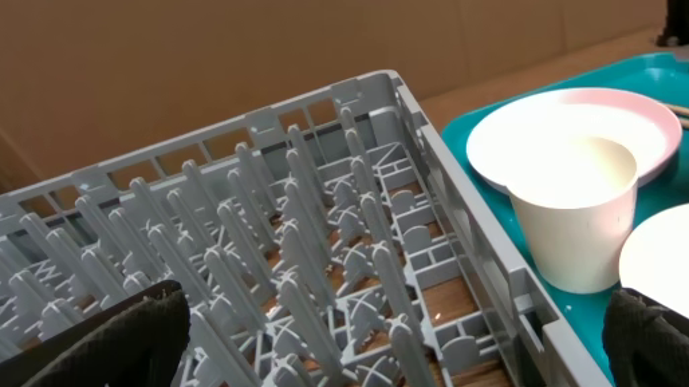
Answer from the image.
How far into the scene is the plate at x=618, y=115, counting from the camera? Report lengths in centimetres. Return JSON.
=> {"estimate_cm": 42.0}
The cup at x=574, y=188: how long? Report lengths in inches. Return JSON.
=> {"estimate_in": 3.9}
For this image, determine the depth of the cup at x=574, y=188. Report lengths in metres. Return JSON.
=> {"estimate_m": 0.282}
